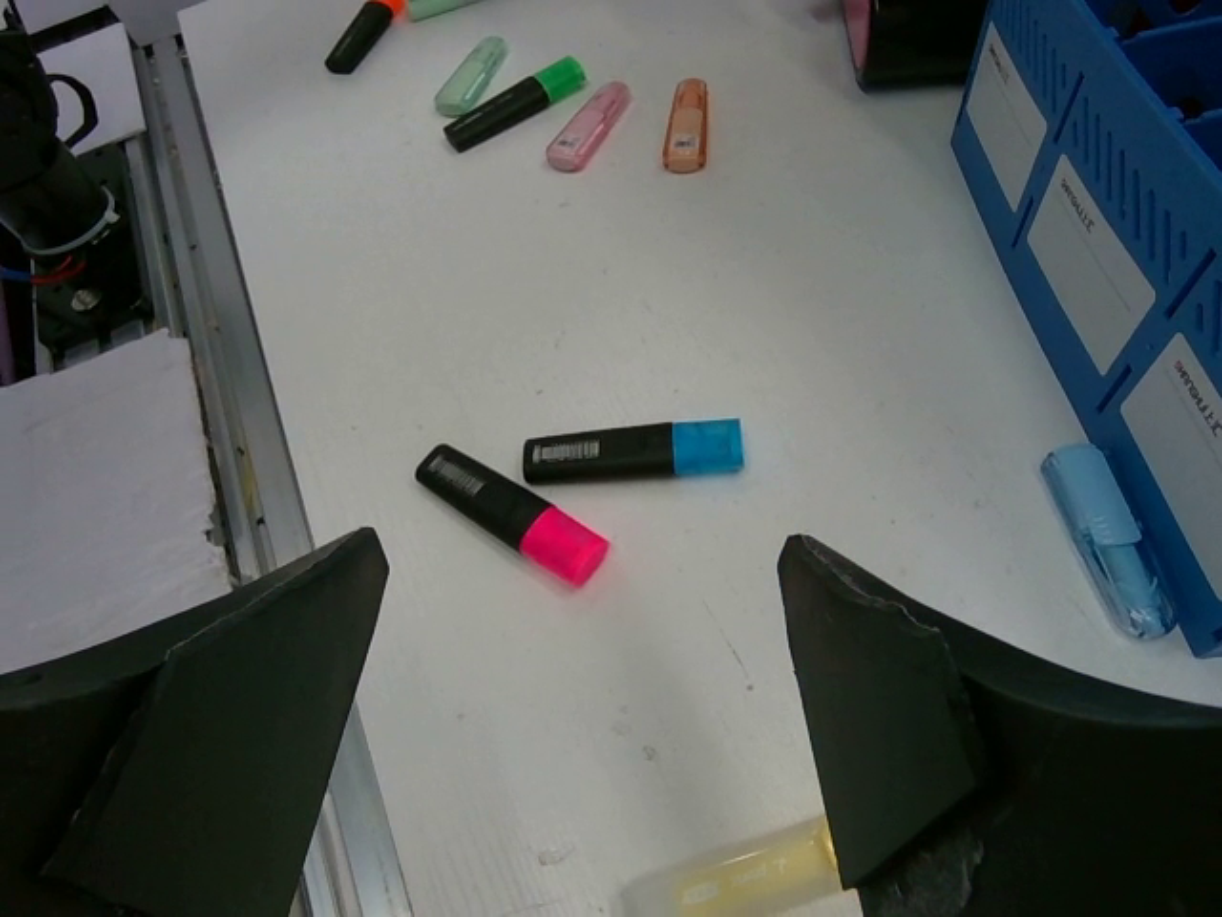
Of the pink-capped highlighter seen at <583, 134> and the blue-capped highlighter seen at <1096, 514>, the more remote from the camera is the pink-capped highlighter.
